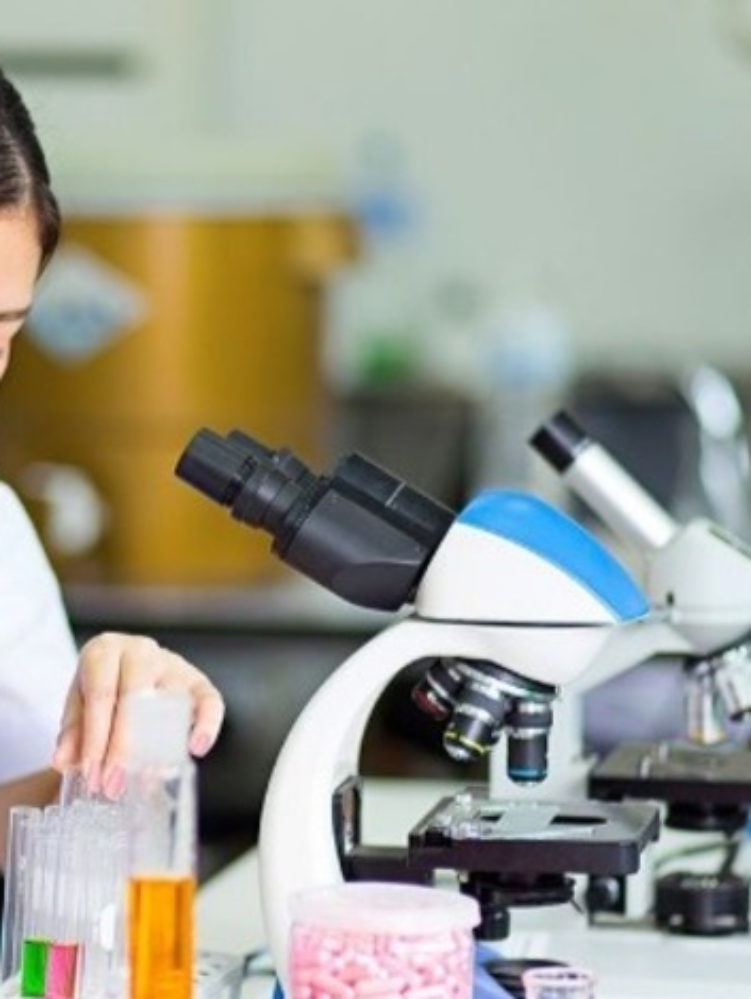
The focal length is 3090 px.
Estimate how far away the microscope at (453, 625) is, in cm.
160.2
